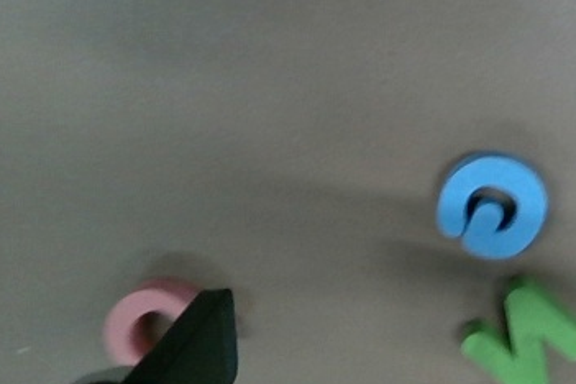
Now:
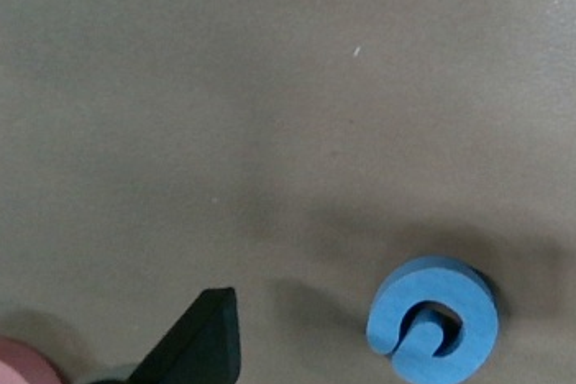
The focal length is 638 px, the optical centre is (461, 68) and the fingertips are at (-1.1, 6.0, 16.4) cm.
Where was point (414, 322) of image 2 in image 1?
[476, 207]
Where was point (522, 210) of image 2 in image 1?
[549, 100]
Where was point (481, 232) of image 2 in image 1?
[518, 124]
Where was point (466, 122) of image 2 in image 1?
[487, 32]
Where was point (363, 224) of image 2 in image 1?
[417, 135]
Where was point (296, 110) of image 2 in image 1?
[344, 52]
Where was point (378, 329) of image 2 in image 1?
[445, 217]
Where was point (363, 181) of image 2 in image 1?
[412, 100]
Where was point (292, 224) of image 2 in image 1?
[359, 146]
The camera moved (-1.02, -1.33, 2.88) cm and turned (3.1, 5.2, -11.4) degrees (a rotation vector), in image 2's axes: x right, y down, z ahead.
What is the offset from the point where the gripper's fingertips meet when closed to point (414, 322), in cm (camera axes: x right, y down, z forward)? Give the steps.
Match in image 1: (476, 207)
Lens distortion: small
Corrected for the turn = (476, 207) rotated by (-3.1, -5.2, 11.4) degrees = (386, 238)
Parallax in y = 238 - 322 = -84 px
Pixels from centre = 238 - 68 = 170 px
Depth = (focal length · move down - pixels from centre · move ahead) / parallax = (638 · (-1.33) - 170 · 2.88) / (-84) = (-848.54 - 489.6) / (-84) = -1338.14 / (-84) = 15.9 cm
Right of the camera = (x - centre x) · depth / focal length = (414 - 461) · 15.9 / 638 = -1.2 cm
Down from the camera = (y - centre y) · depth / focal length = (322 - 68) · 15.9 / 638 = 6.3 cm
Offset = (right, down, depth) - fingertips = (-1.2, 6.3, 15.9) - (-1.1, 6.0, 16.4) = (-0.1, 0.3, -0.5) cm
Between the fingers? yes
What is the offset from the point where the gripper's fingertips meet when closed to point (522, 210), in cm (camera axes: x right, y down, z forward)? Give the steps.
Match in image 1: (549, 100)
Lens distortion: small
Corrected for the turn = (549, 100) rotated by (-3.1, -5.2, 11.4) degrees = (480, 145)
Parallax in y = 145 - 210 = -65 px
Pixels from centre = 145 - 68 = 77 px
Depth = (focal length · move down - pixels from centre · move ahead) / parallax = (638 · (-1.33) - 77 · 2.88) / (-65) = (-848.54 - 221.76) / (-65) = -1070.3 / (-65) = 16.5 cm
Right of the camera = (x - centre x) · depth / focal length = (522 - 461) · 16.5 / 638 = 1.6 cm
Down from the camera = (y - centre y) · depth / focal length = (210 - 68) · 16.5 / 638 = 3.7 cm
Offset = (right, down, depth) - fingertips = (1.6, 3.7, 16.5) - (-1.1, 6.0, 16.4) = (2.7, -2.3, 0.1) cm
Between the fingers? no
